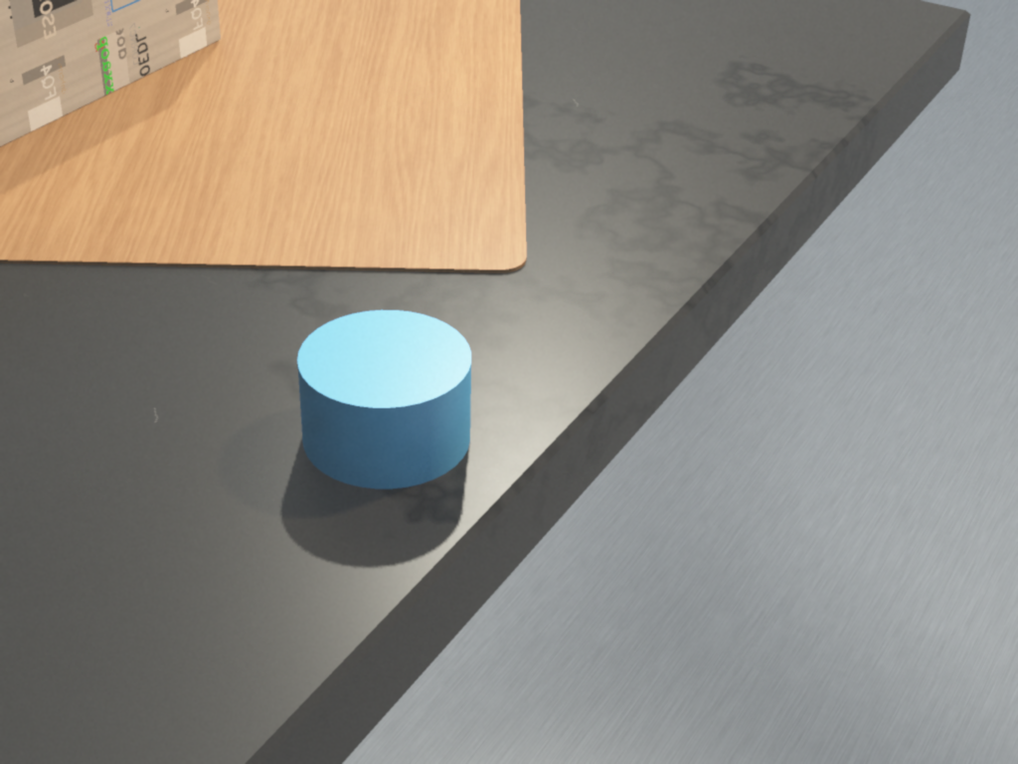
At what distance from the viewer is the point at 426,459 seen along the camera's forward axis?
38.1 centimetres

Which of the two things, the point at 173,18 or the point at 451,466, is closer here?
the point at 451,466

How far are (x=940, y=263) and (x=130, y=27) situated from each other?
1.525m

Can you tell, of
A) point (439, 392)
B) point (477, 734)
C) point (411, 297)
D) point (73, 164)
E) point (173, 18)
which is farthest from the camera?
point (477, 734)

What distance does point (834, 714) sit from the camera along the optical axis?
130.8 centimetres

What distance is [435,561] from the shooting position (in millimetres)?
361

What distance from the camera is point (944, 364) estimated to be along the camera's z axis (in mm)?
1743

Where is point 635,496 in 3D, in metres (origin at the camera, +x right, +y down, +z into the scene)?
(0.125, 0.113, 1.538)

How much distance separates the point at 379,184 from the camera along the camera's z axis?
20.01 inches

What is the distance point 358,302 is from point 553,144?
120 mm

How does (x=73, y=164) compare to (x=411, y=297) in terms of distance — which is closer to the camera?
(x=411, y=297)

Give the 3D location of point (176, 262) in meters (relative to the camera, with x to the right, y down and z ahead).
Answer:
(-0.099, -0.036, 0.465)

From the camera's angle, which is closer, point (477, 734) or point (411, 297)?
point (411, 297)

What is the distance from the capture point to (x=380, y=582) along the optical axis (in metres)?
0.354

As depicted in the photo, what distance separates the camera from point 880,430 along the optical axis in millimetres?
1639

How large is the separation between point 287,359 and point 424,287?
0.053 metres

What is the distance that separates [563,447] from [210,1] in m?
0.276

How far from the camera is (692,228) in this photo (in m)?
0.492

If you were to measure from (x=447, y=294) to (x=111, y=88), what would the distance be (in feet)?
0.588

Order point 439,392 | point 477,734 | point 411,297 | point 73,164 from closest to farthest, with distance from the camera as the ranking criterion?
1. point 439,392
2. point 411,297
3. point 73,164
4. point 477,734

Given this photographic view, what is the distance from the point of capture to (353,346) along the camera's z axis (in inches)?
15.30

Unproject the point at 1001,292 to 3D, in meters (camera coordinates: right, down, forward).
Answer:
(0.592, -0.107, 1.872)

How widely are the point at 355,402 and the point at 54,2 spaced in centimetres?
23.2
